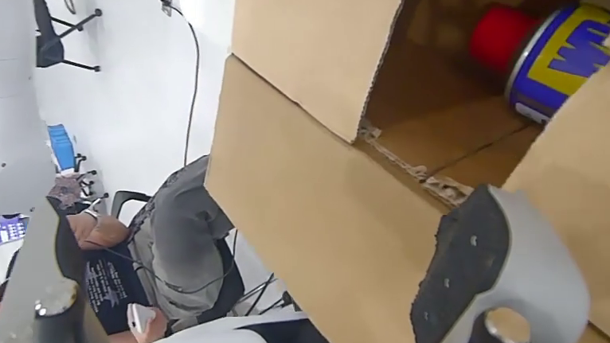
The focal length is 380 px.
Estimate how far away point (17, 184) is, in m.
0.480
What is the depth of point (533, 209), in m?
0.085
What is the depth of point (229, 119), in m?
0.269
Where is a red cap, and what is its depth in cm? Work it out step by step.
Pixel: (502, 30)
Edges: (482, 63), (517, 9)
Span in pixels = √((517 - 482)² + (63 - 9)²) = 64 px
Real span ≈ 3.5 cm
Distance = focal length · real span / span in pixels = 380 · 3.5 / 64 = 20.8 cm
